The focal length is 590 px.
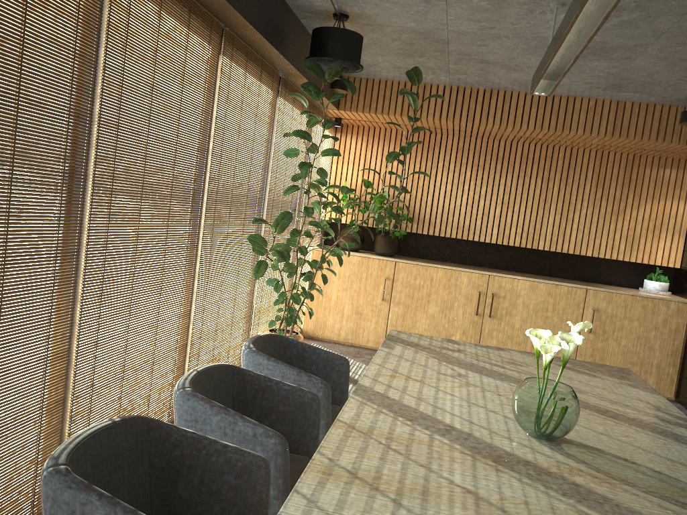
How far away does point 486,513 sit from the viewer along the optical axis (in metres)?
1.90

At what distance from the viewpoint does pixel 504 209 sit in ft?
27.2

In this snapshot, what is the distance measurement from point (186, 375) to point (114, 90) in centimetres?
157

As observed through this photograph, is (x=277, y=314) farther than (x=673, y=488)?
Yes

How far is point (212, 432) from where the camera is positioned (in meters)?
2.66

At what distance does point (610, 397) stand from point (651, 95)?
430 cm

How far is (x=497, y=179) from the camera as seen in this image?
27.2 ft

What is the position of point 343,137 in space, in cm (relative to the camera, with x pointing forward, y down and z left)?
(864, -175, 0)

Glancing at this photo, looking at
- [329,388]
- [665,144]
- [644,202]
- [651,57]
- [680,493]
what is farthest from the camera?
[644,202]

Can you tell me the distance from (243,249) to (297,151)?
3.95 feet

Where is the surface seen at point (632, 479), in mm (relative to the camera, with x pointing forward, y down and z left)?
(2335, 873, -1136)

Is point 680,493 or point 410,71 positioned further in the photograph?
point 410,71

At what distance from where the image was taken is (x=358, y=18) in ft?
17.0

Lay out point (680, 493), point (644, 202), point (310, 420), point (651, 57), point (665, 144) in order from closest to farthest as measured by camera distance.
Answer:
point (680, 493) < point (310, 420) < point (651, 57) < point (665, 144) < point (644, 202)

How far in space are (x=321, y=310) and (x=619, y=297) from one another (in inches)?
152

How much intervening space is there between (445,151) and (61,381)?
21.6 ft

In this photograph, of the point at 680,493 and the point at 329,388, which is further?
the point at 329,388

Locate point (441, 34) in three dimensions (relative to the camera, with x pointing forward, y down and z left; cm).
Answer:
(532, -199, -88)

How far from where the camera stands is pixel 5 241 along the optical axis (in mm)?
2568

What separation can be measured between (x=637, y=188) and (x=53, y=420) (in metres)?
7.50

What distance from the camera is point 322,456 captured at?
2177mm

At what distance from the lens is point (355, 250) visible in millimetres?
8303

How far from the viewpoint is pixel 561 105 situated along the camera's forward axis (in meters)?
7.00
